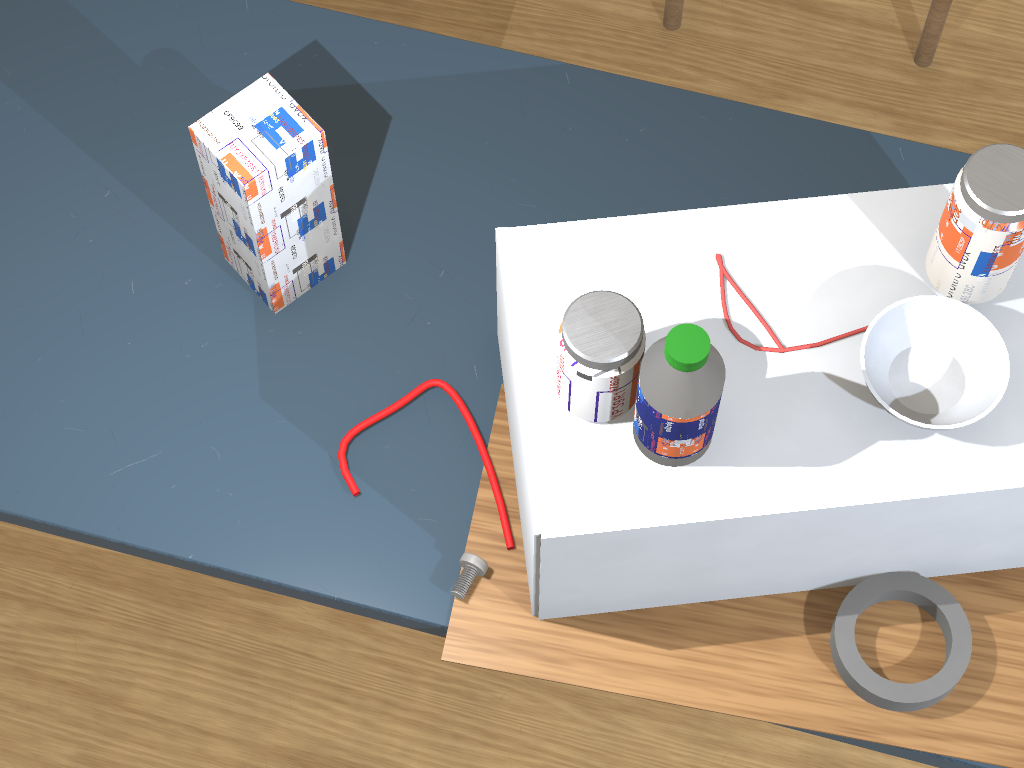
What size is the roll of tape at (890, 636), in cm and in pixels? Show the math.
Actual size ~ 10.6 cm
Opposite edges: (838, 610), (963, 673)
Size in pixels = sqrt((963 - 838)**2 + (673 - 610)**2) = 140 px
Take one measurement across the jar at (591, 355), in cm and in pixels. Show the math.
Actual size ~ 5.9 cm
Opposite edges: (557, 353), (642, 358)
Size in pixels = sqrt((642 - 557)**2 + (358 - 353)**2) = 85 px
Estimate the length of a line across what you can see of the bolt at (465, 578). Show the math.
Actual size ~ 3.6 cm
Opposite edges: (457, 597), (477, 556)
Size in pixels = sqrt((477 - 457)**2 + (597 - 556)**2) = 46 px
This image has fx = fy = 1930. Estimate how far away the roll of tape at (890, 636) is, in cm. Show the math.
Distance = focal length * actual size / size in pixels = 1930 * 10.6 / 140 = 146.1 cm
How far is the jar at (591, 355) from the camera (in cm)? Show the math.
Distance = focal length * actual size / size in pixels = 1930 * 5.9 / 85 = 134.0 cm
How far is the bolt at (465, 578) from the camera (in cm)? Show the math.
Distance = focal length * actual size / size in pixels = 1930 * 3.6 / 46 = 151.0 cm
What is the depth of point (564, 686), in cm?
248.3
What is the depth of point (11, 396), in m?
1.624
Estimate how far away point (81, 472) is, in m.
1.594
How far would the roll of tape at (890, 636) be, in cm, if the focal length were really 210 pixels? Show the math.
Distance = focal length * actual size / size in pixels = 210 * 10.6 / 140 = 15.9 cm
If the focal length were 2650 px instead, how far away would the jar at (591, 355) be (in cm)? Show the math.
Distance = focal length * actual size / size in pixels = 2650 * 5.9 / 85 = 183.9 cm
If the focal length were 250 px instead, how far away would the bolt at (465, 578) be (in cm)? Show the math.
Distance = focal length * actual size / size in pixels = 250 * 3.6 / 46 = 19.6 cm
